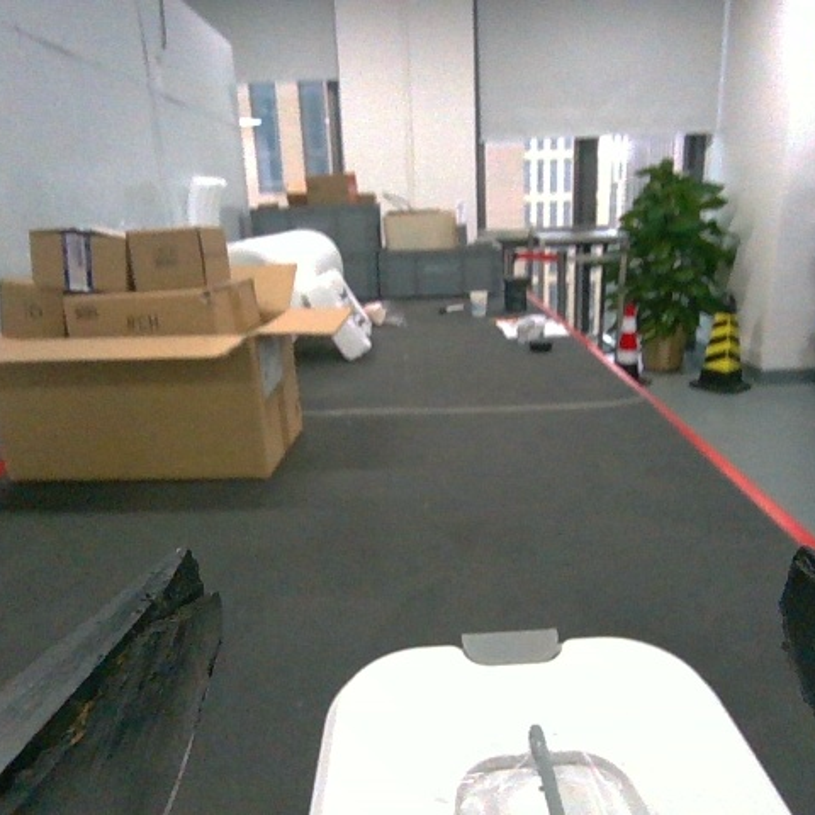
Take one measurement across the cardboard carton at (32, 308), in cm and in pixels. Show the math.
True span ≈ 10.1 cm
Opposite edges: (0, 308), (61, 308)
Span in pixels = 61 − 0 = 61 px
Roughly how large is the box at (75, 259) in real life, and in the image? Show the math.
True span ≈ 14.8 cm
Opposite edges: (31, 259), (126, 259)
Span in pixels = 126 − 31 = 95 px
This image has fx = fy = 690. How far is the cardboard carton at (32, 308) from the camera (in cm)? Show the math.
Distance = focal length × true span / span in pixels = 690 × 10.1 / 61 = 114.2 cm
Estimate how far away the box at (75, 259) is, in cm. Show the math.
Distance = focal length × true span / span in pixels = 690 × 14.8 / 95 = 107.5 cm
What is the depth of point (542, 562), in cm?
87.5
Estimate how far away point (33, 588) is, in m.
0.854
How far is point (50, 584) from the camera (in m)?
0.862
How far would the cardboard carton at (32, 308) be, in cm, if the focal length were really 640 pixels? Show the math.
Distance = focal length × true span / span in pixels = 640 × 10.1 / 61 = 106.0 cm
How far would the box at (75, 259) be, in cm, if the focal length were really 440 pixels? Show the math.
Distance = focal length × true span / span in pixels = 440 × 14.8 / 95 = 68.5 cm
